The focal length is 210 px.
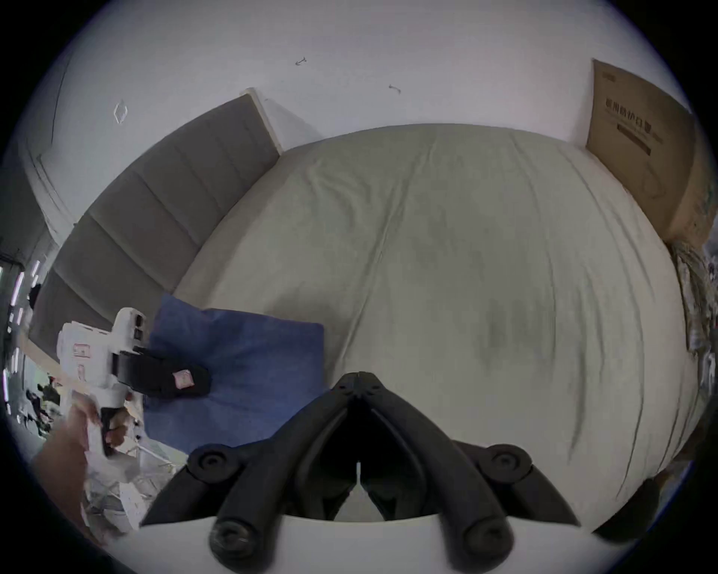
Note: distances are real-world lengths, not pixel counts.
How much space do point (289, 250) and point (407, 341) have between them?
0.28 m

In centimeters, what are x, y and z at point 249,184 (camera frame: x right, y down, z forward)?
(-42.3, -40.0, 69.3)

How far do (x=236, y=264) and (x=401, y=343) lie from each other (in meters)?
0.38

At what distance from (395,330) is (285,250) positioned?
262mm

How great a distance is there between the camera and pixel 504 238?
11.35 inches

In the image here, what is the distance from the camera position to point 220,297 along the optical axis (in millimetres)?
372

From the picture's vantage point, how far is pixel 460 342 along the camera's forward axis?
22.5 centimetres

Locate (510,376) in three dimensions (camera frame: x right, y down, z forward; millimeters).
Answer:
(171, 101, 186)

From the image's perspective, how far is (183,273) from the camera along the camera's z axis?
0.48 m

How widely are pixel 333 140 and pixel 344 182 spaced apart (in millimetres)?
451

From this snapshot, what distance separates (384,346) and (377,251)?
6.06 inches

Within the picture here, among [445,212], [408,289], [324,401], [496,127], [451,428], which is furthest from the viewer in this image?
[496,127]

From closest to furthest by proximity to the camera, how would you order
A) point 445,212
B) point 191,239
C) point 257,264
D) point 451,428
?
point 451,428 < point 445,212 < point 257,264 < point 191,239

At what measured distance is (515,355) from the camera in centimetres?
19.6

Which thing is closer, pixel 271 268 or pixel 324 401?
pixel 324 401

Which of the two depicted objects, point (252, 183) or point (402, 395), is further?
point (252, 183)

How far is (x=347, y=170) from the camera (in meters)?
0.53

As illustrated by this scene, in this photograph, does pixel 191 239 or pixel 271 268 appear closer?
pixel 271 268

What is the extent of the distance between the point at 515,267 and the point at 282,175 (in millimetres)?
730

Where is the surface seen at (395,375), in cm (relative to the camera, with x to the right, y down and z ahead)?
(4.1, 10.0, 22.4)

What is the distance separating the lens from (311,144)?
2.685ft

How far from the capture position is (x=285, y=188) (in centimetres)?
56.7

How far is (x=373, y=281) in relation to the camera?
30.2 centimetres
